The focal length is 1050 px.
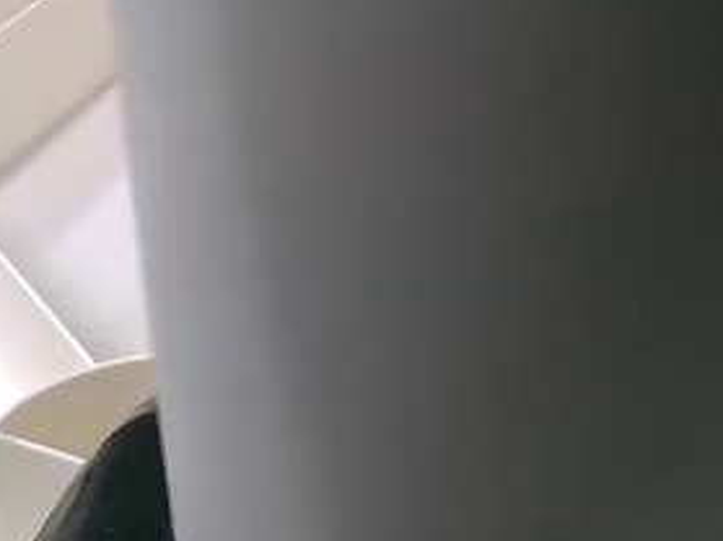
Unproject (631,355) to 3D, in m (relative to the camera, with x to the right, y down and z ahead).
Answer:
(0.012, 0.004, 0.046)

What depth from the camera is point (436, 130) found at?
0.044 metres

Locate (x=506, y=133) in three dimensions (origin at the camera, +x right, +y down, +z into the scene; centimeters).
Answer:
(0.6, -0.6, 4.3)

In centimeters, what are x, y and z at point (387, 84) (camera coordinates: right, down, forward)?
(0.1, -0.8, 4.4)

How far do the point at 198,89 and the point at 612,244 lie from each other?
2.1cm

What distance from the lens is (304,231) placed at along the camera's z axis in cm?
4.8

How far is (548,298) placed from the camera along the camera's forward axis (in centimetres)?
4.5

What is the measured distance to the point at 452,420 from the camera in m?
0.049

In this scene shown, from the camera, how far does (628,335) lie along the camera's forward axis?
45 mm

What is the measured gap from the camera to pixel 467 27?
4.2cm

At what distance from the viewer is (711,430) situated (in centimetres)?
4.8

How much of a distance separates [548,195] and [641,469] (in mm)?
15

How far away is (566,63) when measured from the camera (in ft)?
0.134

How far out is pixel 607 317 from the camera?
0.147ft
